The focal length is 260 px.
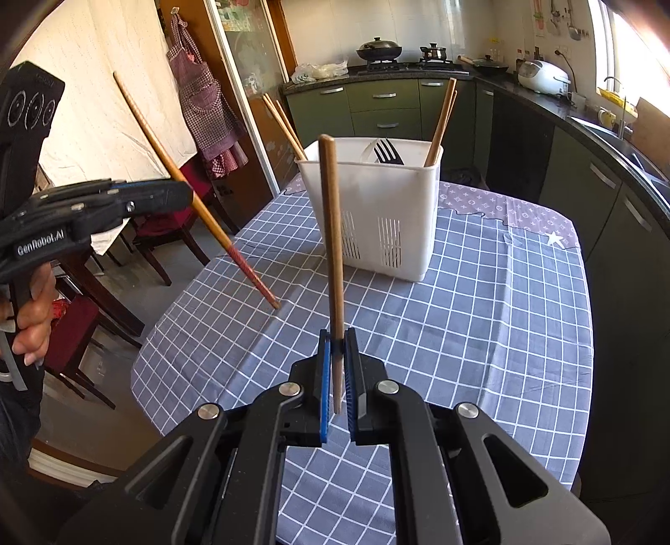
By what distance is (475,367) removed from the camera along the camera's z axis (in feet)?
0.742

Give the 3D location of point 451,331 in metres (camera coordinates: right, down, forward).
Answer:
(0.131, 0.060, 0.260)

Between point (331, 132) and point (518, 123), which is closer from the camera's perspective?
point (518, 123)

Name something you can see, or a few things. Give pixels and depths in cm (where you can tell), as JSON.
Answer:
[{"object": "checked tablecloth", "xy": [482, 315], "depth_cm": 26.1}, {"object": "white slotted utensil caddy", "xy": [413, 197], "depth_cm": 21.7}, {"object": "wooden chopstick", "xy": [235, 252]}, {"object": "black fork", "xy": [387, 153], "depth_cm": 25.3}]

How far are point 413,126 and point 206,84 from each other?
52.02 inches

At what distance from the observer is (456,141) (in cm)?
151.5

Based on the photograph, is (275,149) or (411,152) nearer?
(411,152)

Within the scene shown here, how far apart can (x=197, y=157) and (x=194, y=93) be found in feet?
1.380

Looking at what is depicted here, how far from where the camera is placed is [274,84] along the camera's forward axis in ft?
4.300

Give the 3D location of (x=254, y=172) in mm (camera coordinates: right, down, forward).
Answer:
(-441, -583, 1322)

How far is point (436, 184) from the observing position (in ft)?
0.699

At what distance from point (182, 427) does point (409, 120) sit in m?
1.873

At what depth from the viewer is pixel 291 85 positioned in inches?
56.71

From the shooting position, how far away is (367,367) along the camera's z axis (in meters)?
0.094

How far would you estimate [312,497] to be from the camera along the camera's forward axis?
0.175 metres

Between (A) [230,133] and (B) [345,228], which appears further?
(A) [230,133]

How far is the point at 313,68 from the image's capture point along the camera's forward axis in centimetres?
140.6

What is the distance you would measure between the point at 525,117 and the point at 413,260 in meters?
1.148
